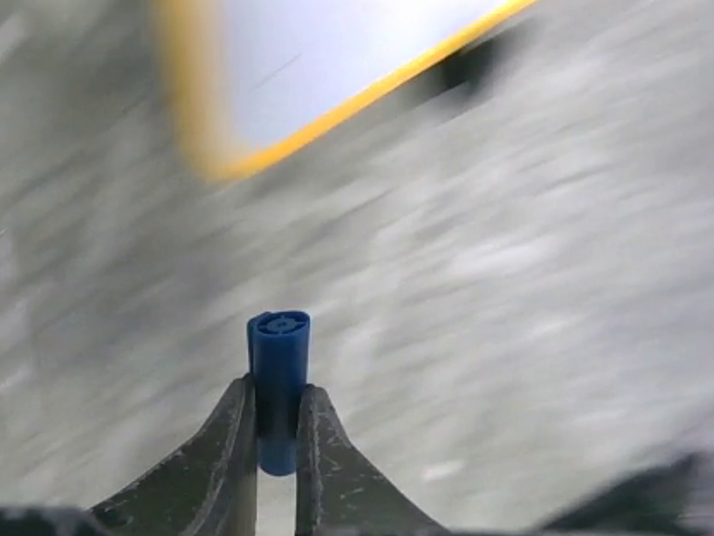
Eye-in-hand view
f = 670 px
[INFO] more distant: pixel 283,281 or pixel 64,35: pixel 283,281
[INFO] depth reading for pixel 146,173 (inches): 7
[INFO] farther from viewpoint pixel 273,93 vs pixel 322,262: pixel 322,262
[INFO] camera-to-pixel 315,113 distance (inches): 7
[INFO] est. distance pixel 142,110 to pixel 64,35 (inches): 1
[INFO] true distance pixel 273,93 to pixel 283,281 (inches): 3
